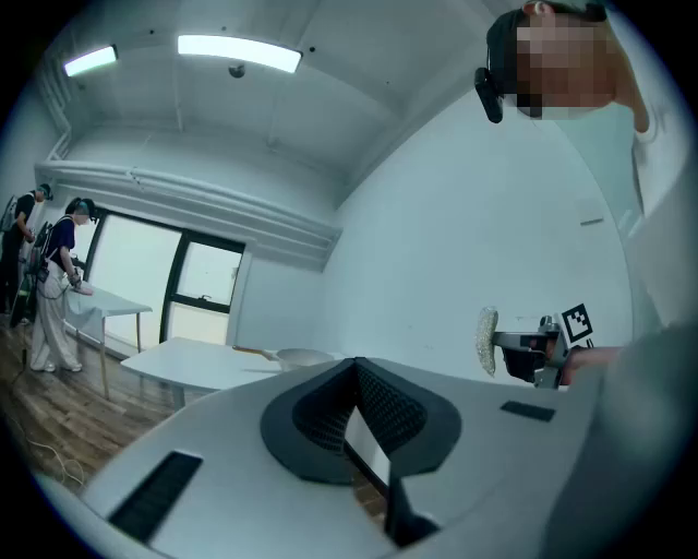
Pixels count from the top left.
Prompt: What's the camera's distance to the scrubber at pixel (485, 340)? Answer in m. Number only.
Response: 0.23

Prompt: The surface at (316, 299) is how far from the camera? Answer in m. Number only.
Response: 2.21

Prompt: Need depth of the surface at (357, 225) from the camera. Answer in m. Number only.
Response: 1.65

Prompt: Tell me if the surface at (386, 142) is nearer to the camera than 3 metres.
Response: yep

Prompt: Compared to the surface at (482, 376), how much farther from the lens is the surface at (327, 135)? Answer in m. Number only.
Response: 1.45

